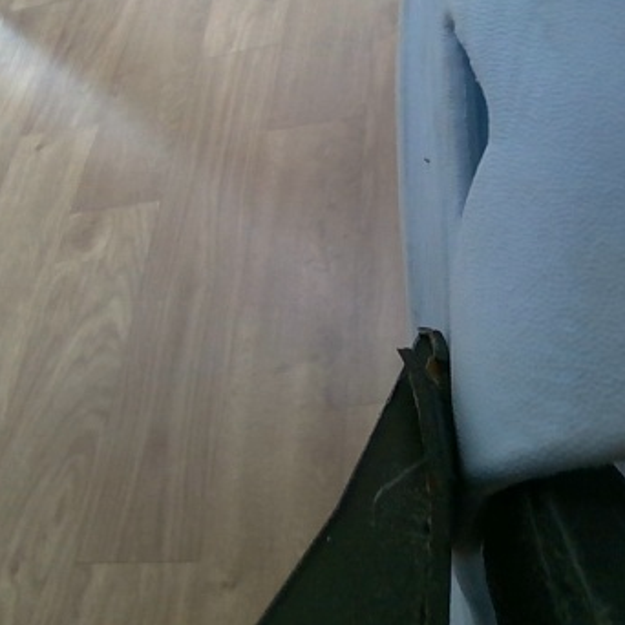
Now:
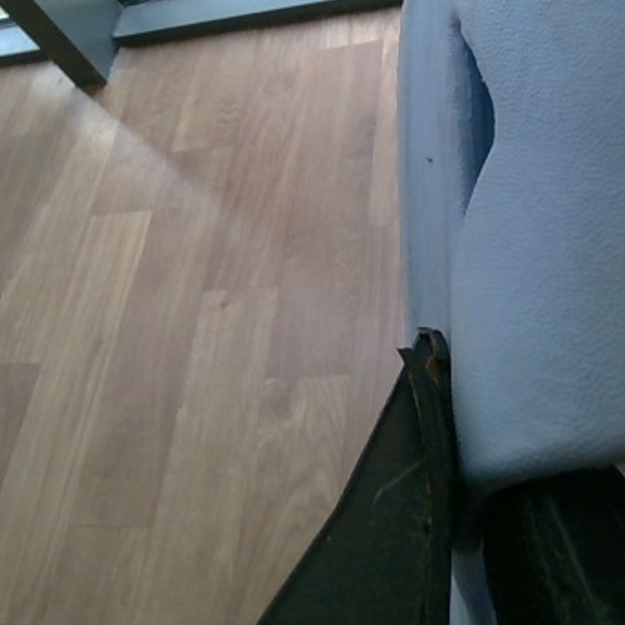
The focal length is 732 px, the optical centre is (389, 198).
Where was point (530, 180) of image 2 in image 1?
moved
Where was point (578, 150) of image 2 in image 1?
moved
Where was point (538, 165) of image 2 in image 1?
moved
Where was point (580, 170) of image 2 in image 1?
moved
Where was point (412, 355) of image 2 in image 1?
on the gripper
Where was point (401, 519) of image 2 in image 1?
on the gripper
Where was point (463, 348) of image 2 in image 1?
on the gripper
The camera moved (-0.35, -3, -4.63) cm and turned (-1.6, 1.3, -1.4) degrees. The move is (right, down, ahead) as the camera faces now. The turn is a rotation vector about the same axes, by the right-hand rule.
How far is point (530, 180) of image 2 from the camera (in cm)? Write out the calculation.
In image 1: it moved, so can't triangulate
Depth by eye ≈ 7.4 cm
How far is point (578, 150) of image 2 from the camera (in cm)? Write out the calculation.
In image 1: it moved, so can't triangulate
Depth by eye ≈ 7.2 cm
